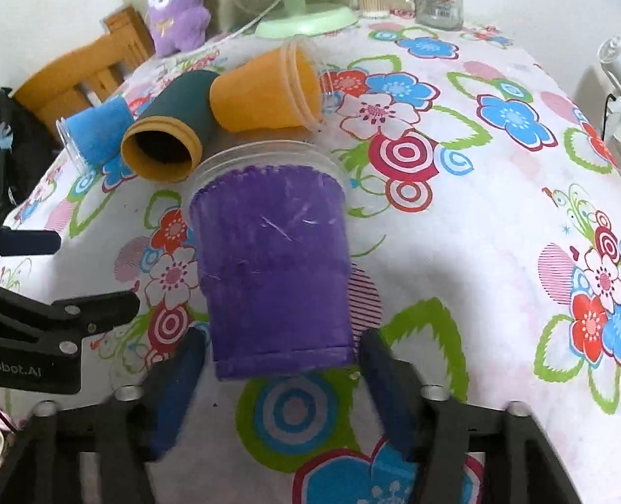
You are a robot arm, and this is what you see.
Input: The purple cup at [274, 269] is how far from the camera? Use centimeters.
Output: Approx. 10.1 cm
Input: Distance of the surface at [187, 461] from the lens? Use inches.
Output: Approx. 4.4 in
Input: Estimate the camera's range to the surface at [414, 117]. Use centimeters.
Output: Approx. 21.7 cm
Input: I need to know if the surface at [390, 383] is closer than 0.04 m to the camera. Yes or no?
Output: No
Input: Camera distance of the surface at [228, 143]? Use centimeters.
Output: Approx. 23.3 cm
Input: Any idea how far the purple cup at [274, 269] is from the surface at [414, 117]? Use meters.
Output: Approx. 0.190 m
